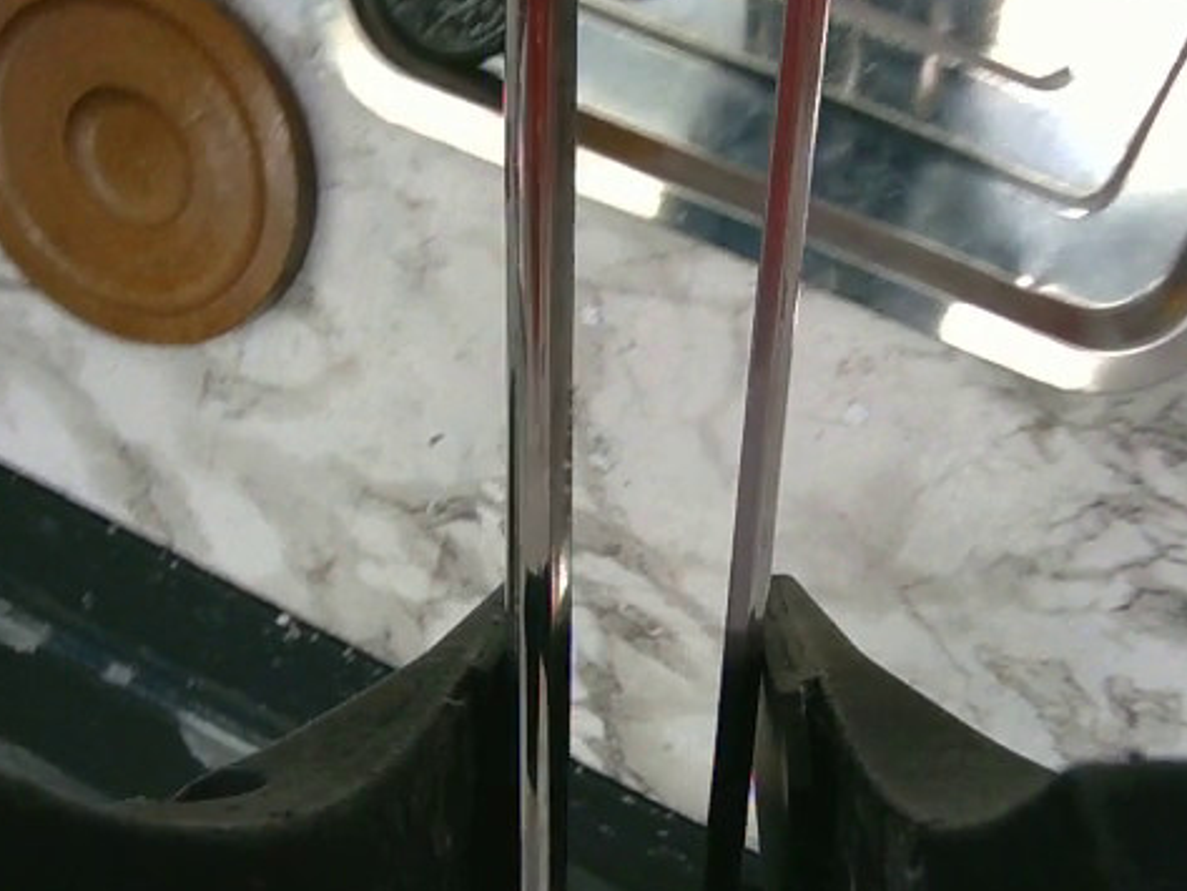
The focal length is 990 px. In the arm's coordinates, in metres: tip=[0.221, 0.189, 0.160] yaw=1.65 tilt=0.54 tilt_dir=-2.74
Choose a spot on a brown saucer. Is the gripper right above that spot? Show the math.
Brown saucer: pixel (126, 126)
Where the gripper would land: (755, 348)
Error right in the image ≈ -0.183 m
Error up in the image ≈ 0.060 m
Image right, in the arm's axes = (cos(yaw), sin(yaw)) = (cos(1.65), sin(1.65)) = (-0.079, 0.997)
Image up, in the arm's axes = (-sin(yaw), cos(yaw)) = (-0.997, -0.079)
Move = error right · image right + error up · image up = -0.183 · (-0.079, 0.997) + 0.060 · (-0.997, -0.079) = (-0.045, -0.187) m
Target = tip + move = (0.221, 0.189) + (-0.045, -0.187) = (0.176, 0.002) m
Distance to move = √((-0.045)² + (-0.187)²) = 0.192 m
Lined up (within 0.02 m)? 0.192 ≥ 0.02, so no
